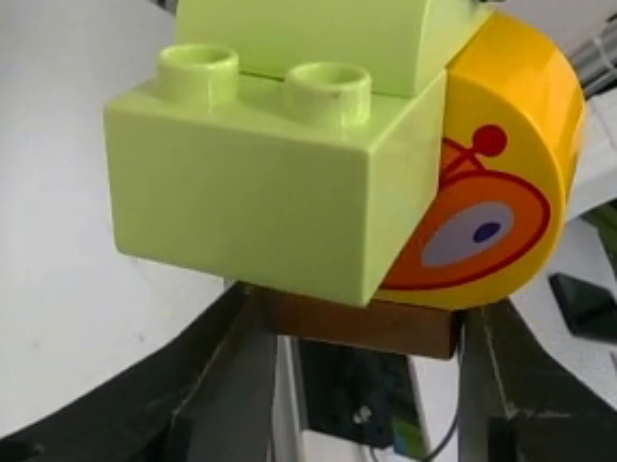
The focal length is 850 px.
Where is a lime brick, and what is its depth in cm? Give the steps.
Location: (293, 183)
Edges: (254, 282), (279, 80)
Size in the image = sqrt((279 - 254)^2 + (282 - 80)^2) = 204 px
True size ≈ 2.3 cm
Depth = focal length * true size / size in the image = 850 * 2.3 / 204 = 9.6 cm
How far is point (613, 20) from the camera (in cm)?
81.3
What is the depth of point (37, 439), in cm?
7.8
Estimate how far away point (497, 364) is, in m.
0.10
